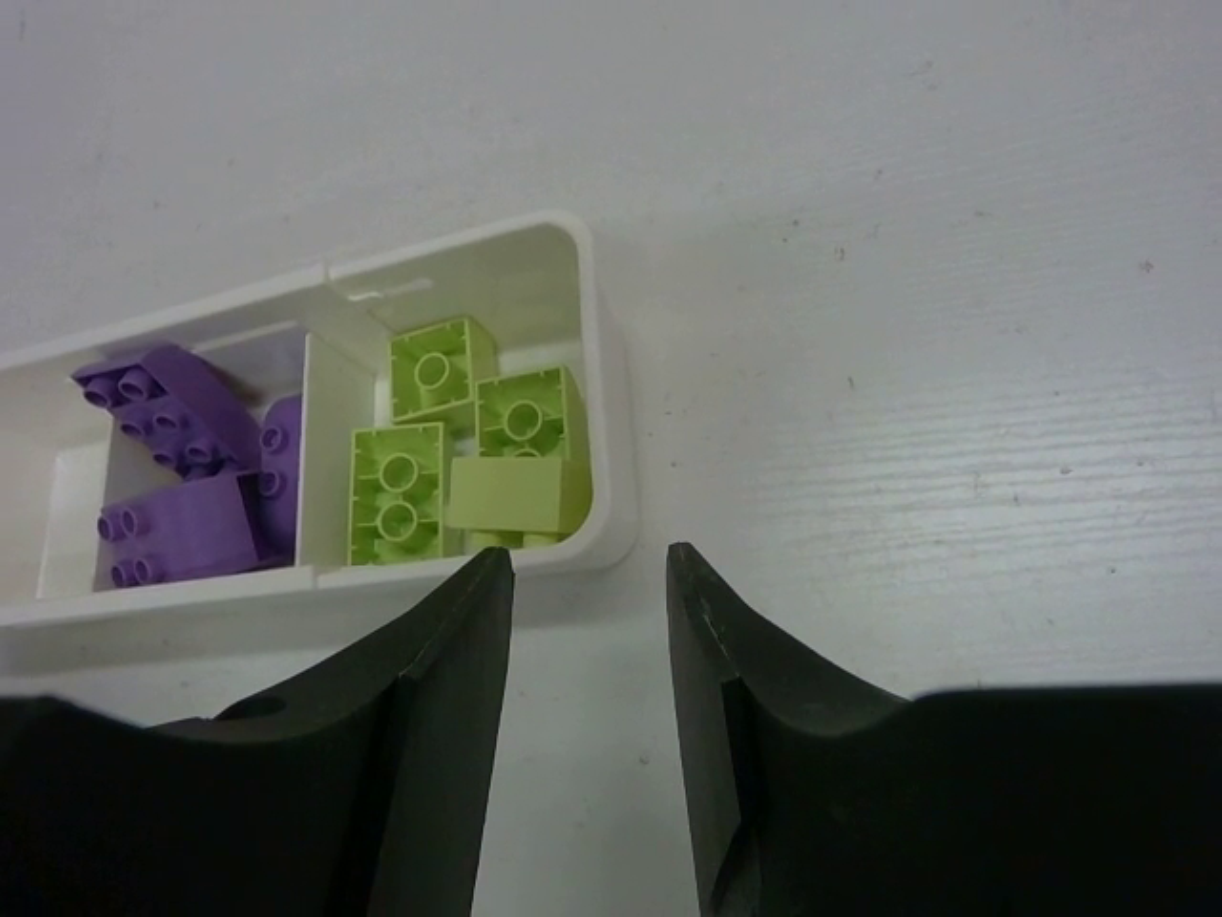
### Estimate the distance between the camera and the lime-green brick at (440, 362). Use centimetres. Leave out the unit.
25.3

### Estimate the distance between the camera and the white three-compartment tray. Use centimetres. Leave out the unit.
25.1

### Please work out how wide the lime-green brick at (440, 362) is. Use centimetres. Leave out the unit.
3.5

